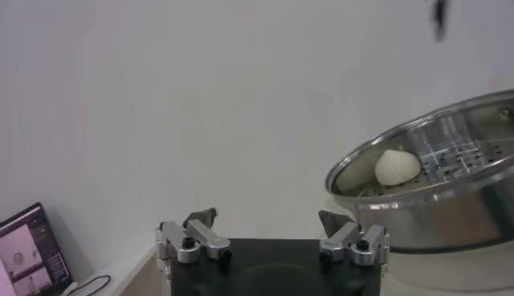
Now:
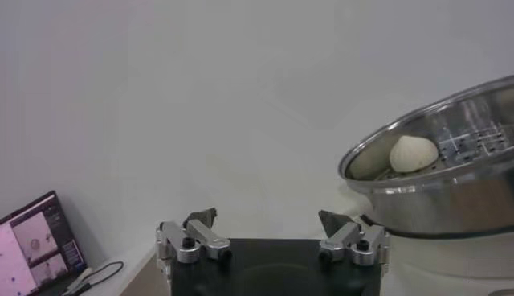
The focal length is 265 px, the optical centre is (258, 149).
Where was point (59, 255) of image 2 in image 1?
[44, 269]
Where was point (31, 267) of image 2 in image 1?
[14, 282]
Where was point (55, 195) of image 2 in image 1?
[40, 207]
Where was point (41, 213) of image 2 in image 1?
[25, 226]
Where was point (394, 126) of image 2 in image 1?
[379, 141]
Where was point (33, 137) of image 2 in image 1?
[19, 147]
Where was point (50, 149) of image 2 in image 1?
[37, 160]
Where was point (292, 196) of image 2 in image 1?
[282, 207]
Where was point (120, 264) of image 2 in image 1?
[108, 277]
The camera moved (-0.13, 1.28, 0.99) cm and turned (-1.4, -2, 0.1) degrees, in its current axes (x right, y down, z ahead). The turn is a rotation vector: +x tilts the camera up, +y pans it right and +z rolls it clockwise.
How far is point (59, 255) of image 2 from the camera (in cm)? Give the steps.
Same point in image 1: (44, 269)
Lens distortion: small
Corrected for the turn = (44, 269) rotated by (1.4, 2, -0.1) degrees = (61, 259)
Shift in y = 259 - 255 = 4 px, too small to triangulate
Estimated depth ≈ 74.2 cm
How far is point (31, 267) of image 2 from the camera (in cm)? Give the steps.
Same point in image 1: (14, 282)
Lens distortion: small
Corrected for the turn = (14, 282) rotated by (1.4, 2, -0.1) degrees = (33, 271)
Shift in y = 271 - 267 = 4 px, too small to triangulate
Estimated depth ≈ 75.9 cm
